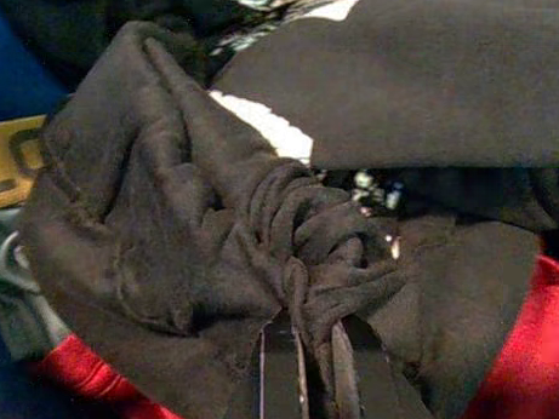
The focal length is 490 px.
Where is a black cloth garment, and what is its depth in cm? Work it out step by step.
Location: (169, 229)
Edges: (179, 413), (308, 169)
Span in the image = √((308 − 179)² + (413 − 169)²) = 276 px
Physical span ≈ 7.4 cm
Depth = focal length × physical span ÷ span in the image = 490 × 7.4 ÷ 276 = 13.1 cm
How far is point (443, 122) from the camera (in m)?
0.135
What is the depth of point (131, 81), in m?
0.156
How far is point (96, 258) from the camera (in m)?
0.151
